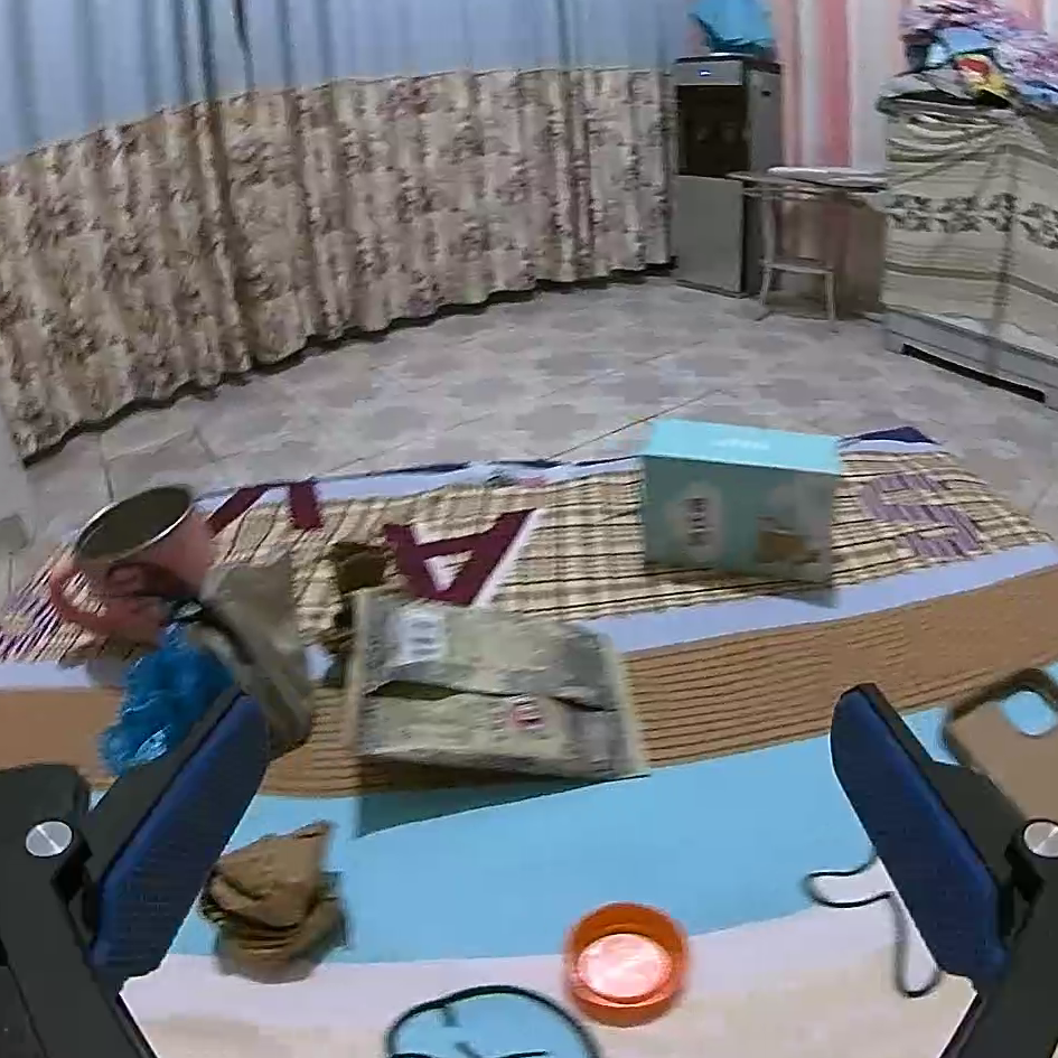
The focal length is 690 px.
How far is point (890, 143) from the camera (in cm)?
180.5
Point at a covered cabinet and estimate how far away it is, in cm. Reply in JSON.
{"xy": [994, 261], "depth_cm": 166.9}
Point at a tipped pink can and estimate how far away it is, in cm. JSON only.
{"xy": [134, 563], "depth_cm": 30.1}
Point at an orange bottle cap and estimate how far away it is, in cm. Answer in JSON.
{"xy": [627, 961], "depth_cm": 19.2}
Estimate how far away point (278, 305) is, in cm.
215.6
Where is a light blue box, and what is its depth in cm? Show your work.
Position in the image: (739, 507)
Opposite edges: (639, 495), (833, 514)
Size in the image = √((833 - 639)² + (514 - 495)²) = 195 px
Actual size ≈ 10.6 cm
Distance = focal length × actual size / size in the image = 690 × 10.6 / 195 = 37.5 cm
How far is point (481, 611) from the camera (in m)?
0.326
